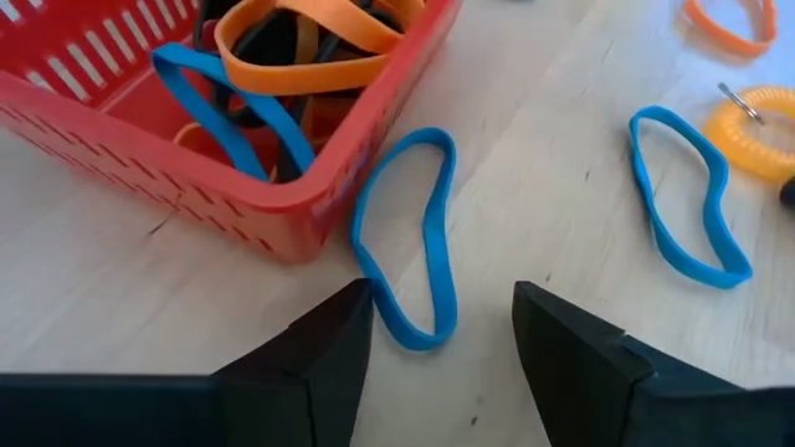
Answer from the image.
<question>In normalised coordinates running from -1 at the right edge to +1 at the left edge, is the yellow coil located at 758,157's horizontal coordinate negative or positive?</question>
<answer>negative</answer>
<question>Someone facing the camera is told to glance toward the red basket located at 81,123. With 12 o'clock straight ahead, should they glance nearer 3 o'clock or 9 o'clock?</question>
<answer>3 o'clock</answer>
